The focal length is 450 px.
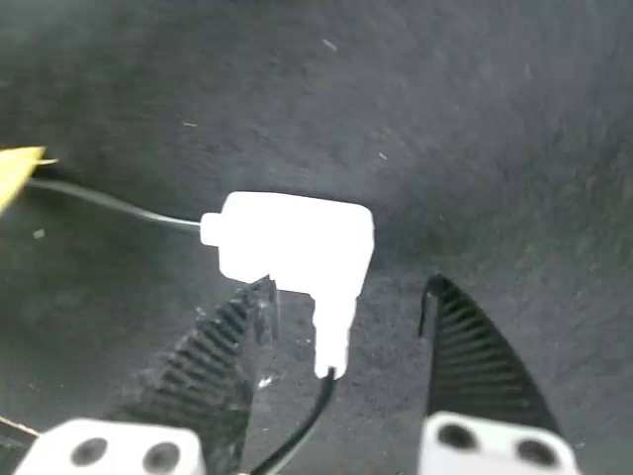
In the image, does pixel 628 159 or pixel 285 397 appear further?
pixel 285 397

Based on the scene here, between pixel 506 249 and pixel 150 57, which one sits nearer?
pixel 150 57

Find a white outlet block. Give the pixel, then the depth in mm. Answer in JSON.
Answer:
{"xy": [293, 242], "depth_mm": 140}

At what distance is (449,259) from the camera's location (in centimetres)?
16.2

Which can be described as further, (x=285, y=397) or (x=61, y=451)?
(x=285, y=397)

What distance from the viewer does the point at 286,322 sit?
0.18 metres

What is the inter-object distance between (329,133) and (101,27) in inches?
2.78

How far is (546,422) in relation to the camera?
0.261ft

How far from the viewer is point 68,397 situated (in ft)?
0.71

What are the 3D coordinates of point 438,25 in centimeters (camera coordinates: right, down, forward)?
(3.4, -5.6, 12.2)

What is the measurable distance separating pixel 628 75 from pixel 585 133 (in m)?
0.02

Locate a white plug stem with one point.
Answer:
(333,332)

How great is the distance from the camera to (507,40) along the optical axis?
0.12 m

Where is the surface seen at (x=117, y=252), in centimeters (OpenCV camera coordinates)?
(-7.3, 0.8, 16.9)

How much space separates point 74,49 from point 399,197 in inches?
4.22

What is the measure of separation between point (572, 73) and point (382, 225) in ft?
0.23

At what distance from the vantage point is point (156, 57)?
0.13 meters

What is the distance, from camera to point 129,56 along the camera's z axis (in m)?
0.13

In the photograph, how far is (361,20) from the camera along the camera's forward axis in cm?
12.2
